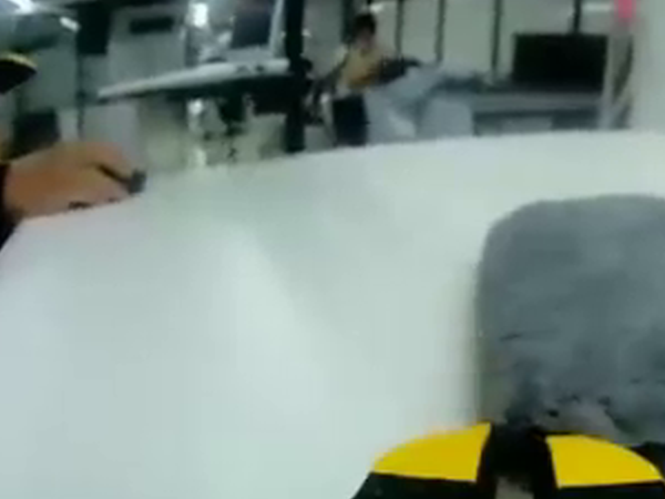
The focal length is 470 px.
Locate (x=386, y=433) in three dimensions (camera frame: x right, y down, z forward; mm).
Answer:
(17, 70, 170)

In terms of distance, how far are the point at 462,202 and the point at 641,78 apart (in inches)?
96.38

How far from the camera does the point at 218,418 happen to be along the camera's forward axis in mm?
186

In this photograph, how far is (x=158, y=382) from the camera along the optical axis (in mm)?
210

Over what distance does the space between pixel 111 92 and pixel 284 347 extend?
0.49 metres

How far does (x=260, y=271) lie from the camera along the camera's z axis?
0.32 meters

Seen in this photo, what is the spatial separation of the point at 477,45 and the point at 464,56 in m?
0.22

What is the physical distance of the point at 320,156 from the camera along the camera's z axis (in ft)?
2.20

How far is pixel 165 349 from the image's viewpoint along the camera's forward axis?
0.771ft

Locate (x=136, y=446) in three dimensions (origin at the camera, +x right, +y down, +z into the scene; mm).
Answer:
(-86, 78, 169)

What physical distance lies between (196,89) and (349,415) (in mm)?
527

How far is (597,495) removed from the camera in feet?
0.22

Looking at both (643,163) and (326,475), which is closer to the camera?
(326,475)

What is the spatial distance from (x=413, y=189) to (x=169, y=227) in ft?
0.82

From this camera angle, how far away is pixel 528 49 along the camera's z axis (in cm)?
307.0

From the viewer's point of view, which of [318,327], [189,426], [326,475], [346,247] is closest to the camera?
[326,475]

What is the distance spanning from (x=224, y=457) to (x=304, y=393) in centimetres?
4.8

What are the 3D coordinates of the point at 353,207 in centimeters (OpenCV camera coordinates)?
(2.0, -3.9, 43.9)

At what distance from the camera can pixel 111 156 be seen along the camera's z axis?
52.6cm

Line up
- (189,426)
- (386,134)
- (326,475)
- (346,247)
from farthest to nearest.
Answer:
1. (386,134)
2. (346,247)
3. (189,426)
4. (326,475)

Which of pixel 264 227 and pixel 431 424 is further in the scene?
pixel 264 227

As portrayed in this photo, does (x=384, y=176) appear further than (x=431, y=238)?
Yes

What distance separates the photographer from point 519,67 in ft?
10.28
